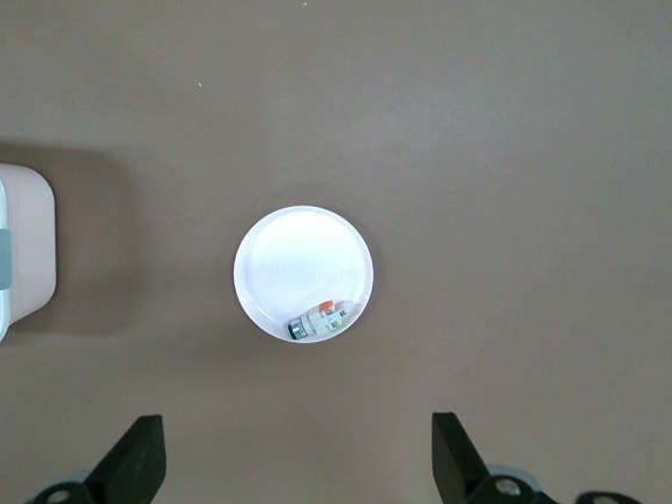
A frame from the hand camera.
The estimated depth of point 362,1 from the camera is 56.8 cm.
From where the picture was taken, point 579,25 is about 57.1 cm away.
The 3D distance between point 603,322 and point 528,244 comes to 15.5 cm.
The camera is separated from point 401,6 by 56.9 cm.
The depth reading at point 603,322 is 62.8 cm.
